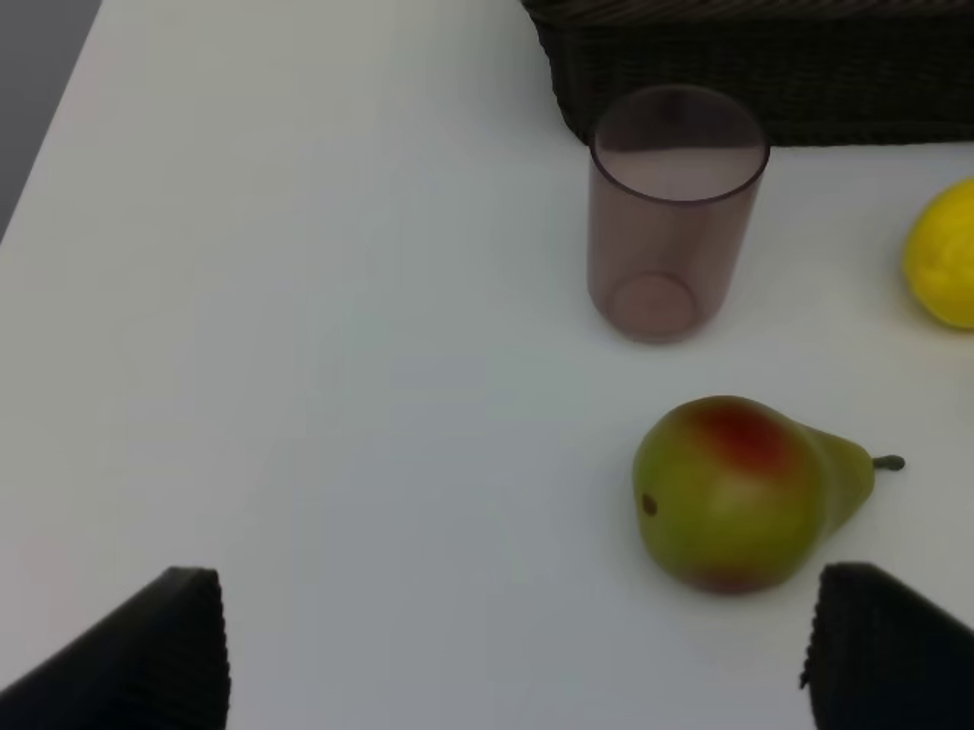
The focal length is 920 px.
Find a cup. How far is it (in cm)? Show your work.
Location: (681, 152)
Edge pixels: (675, 339), (681, 85)
Size in the image = √((681 - 675)² + (339 - 85)²) = 254 px
Real size ≈ 9.5 cm
Distance from the camera = focal length · real size / size in the image = 920 · 9.5 / 254 = 34.4 cm
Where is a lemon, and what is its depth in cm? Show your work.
Location: (938, 257)
Edge pixels: (938, 196), (938, 318)
Size in the image = 318 - 196 = 122 px
Real size ≈ 4.6 cm
Distance from the camera = focal length · real size / size in the image = 920 · 4.6 / 122 = 34.7 cm
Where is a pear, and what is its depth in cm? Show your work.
Location: (741, 487)
Edge pixels: (635, 459), (830, 535)
Size in the image = √((830 - 635)² + (535 - 459)²) = 209 px
Real size ≈ 6.4 cm
Distance from the camera = focal length · real size / size in the image = 920 · 6.4 / 209 = 28.2 cm
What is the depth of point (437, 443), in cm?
35.0
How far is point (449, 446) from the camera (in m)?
0.35
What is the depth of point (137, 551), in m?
0.33
